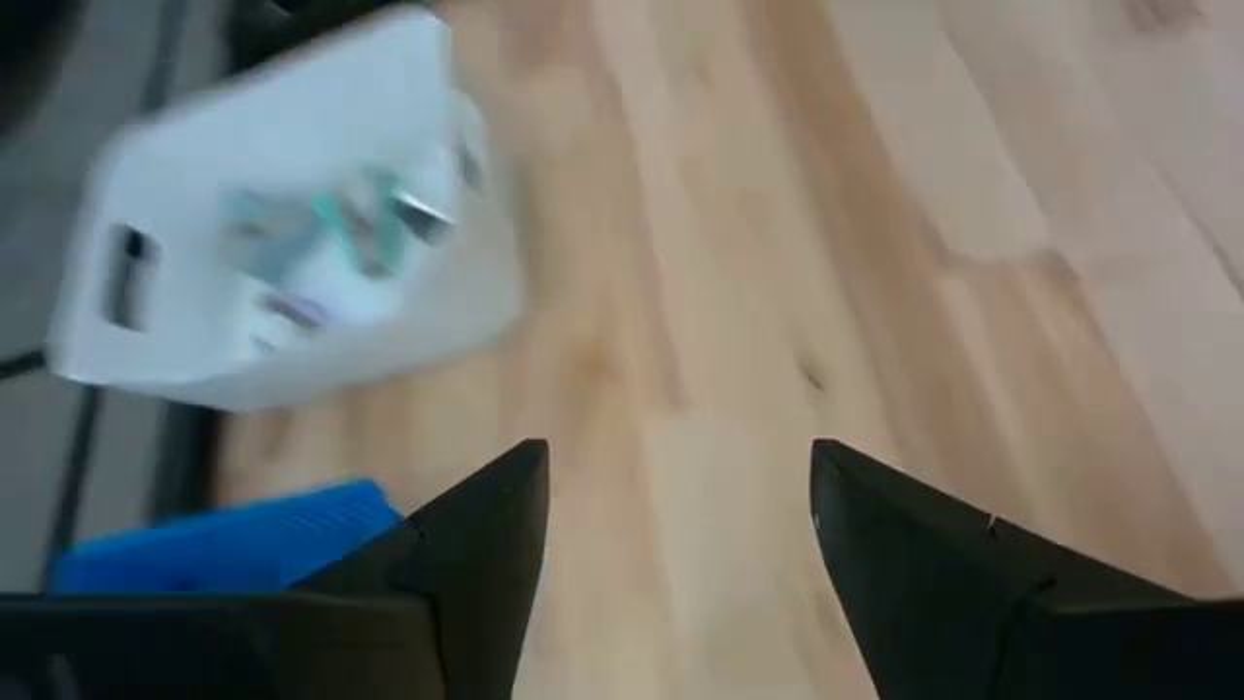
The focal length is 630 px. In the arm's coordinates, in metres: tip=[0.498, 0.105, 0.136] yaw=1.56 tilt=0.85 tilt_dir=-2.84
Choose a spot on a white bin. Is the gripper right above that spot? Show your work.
White bin: at (352, 104)
Spot straight below the gripper: (785, 564)
Error right in the picture ≈ -0.177 m
Error up in the picture ≈ 0.218 m
Picture right, in the arm's axes = (cos(yaw), sin(yaw)) = (cos(1.56), sin(1.56)) = (0.011, 1.000)
Picture up, in the arm's axes = (-sin(yaw), cos(yaw)) = (-1.000, 0.011)
Move = error right × picture right + error up × picture up = -0.177 × (0.011, 1.000) + 0.218 × (-1.000, 0.011) = (-0.220, -0.175) m
Goal = tip + move = (0.498, 0.105) + (-0.220, -0.175) = (0.278, -0.070) m
Length of the move = √((-0.220)² + (-0.175)²) = 0.281 m
Lined up (within 0.02 m)? 0.281 ≥ 0.02, so no
